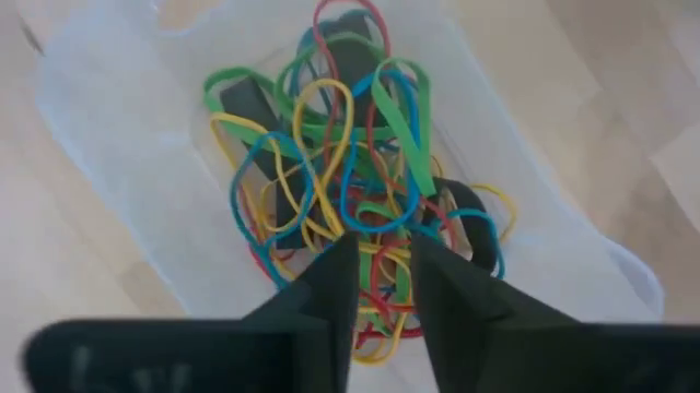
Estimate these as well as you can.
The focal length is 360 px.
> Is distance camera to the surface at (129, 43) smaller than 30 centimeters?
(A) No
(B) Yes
(B)
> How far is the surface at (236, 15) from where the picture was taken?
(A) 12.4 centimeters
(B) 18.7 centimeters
(B)
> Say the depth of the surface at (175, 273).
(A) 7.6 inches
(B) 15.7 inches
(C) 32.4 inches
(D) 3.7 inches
(A)
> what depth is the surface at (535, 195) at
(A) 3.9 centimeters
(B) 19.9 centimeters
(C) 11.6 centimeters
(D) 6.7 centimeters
(B)
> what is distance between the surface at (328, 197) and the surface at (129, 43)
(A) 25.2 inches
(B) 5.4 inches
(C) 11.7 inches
(B)
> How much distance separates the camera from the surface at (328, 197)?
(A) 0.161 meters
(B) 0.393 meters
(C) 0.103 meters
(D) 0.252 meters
(A)
